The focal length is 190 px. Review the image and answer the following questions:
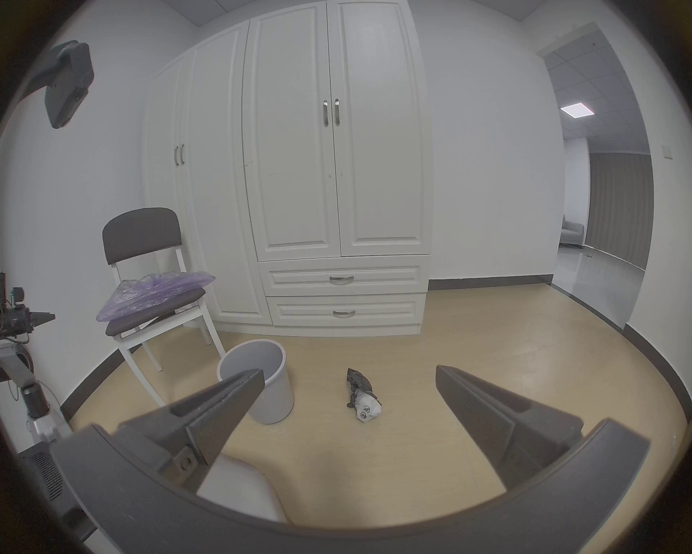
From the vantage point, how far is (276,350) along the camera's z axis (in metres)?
0.61

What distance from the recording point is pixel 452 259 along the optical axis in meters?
1.35

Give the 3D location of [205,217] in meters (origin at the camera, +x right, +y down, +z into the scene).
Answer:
(-0.695, -0.296, 0.768)

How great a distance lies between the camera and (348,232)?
76.9cm

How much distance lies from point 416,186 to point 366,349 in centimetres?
76.9

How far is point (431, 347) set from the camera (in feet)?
2.78

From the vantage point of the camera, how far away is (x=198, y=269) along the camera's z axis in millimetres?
878

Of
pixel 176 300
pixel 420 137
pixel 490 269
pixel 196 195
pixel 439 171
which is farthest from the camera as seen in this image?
pixel 490 269

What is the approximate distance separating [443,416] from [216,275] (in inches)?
47.33

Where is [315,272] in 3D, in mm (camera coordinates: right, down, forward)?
(-137, -24, 837)

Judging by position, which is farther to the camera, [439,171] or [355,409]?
[439,171]

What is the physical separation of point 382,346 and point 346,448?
0.51 metres

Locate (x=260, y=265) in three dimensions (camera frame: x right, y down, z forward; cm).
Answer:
(-41.0, -5.5, 84.6)

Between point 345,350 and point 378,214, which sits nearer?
point 378,214

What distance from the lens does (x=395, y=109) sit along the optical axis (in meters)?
0.57

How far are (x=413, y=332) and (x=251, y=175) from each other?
3.566 ft

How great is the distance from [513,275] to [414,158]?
149.1 centimetres

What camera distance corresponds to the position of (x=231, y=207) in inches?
29.40

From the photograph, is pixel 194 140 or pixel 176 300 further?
pixel 194 140

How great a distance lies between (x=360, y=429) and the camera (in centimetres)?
51.2

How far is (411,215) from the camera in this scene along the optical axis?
72.3cm

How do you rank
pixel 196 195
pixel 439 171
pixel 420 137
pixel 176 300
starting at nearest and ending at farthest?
pixel 176 300 → pixel 420 137 → pixel 196 195 → pixel 439 171

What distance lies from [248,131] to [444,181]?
123.1 cm
